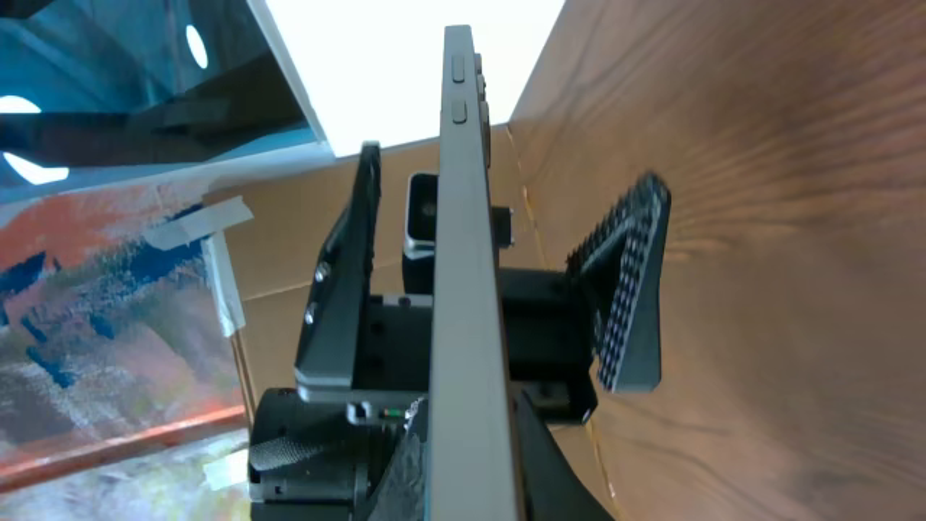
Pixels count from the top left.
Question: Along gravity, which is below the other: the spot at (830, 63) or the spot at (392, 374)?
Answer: the spot at (830, 63)

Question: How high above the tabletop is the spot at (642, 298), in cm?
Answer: about 20.4 cm

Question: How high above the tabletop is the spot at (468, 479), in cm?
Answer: about 27.6 cm

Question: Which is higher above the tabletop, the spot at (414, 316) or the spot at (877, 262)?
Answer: the spot at (414, 316)

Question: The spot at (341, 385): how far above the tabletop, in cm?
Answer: about 30.6 cm

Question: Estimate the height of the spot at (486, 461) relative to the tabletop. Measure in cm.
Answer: about 27.3 cm

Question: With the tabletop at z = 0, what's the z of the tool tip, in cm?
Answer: about 27.5 cm

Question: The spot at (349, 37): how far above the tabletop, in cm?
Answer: about 27.4 cm

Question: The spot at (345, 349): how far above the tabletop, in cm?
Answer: about 30.3 cm

